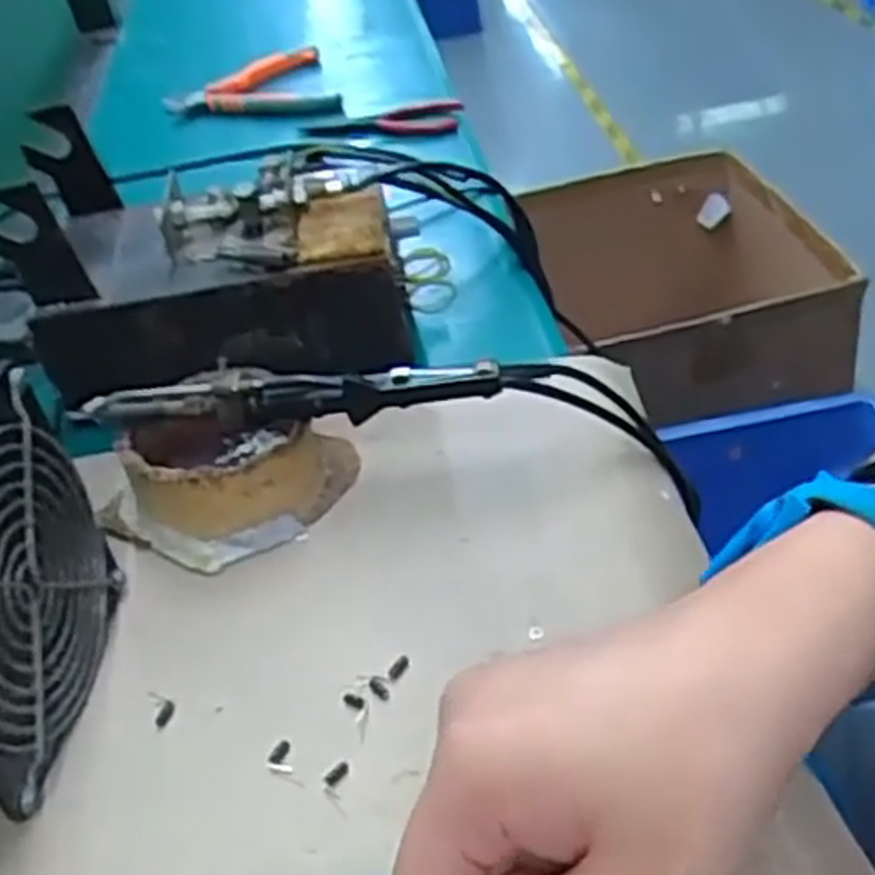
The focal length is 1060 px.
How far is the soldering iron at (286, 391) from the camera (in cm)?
46.9
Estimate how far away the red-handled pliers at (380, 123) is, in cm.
84.4
